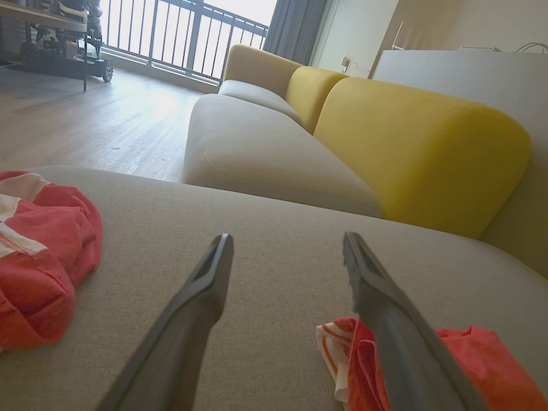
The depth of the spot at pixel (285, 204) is 519 millimeters.
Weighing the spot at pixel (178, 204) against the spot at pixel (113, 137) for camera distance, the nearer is the spot at pixel (178, 204).
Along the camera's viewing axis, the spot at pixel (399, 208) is 840 millimeters out.
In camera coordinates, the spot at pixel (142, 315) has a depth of 230 millimeters.
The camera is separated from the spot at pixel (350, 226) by 488 millimeters.
